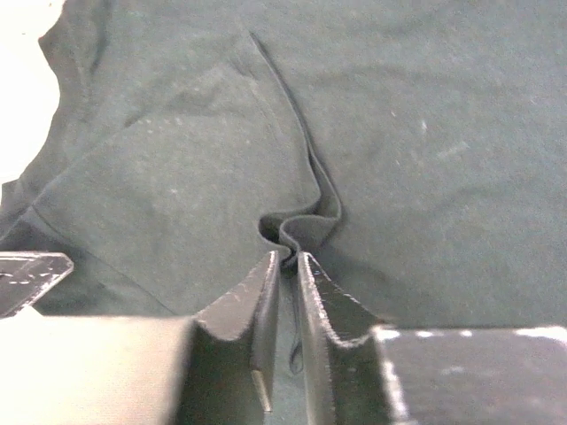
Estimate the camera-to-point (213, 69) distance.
It's about 210 mm away.
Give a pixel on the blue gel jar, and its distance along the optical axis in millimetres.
I can't spot any blue gel jar.
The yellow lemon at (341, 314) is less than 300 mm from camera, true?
No yellow lemon in view, so I can't say.
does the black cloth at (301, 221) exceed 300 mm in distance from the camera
no
